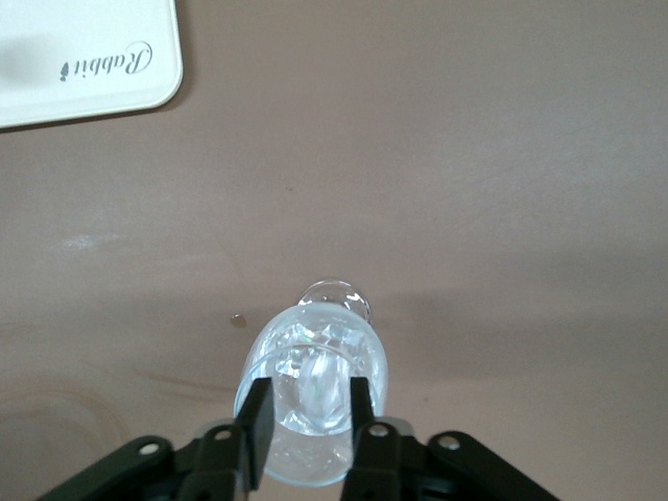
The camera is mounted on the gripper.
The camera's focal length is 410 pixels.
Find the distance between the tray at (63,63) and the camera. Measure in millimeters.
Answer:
It's roughly 367 mm from the lens.
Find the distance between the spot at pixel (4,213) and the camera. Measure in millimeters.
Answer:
It's roughly 380 mm from the lens.
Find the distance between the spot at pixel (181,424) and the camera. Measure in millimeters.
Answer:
It's roughly 380 mm from the lens.
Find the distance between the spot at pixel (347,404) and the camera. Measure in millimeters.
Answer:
It's roughly 177 mm from the lens.
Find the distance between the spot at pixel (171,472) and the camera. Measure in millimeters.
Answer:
It's roughly 107 mm from the lens.
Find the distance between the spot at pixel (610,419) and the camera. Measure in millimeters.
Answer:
It's roughly 357 mm from the lens.
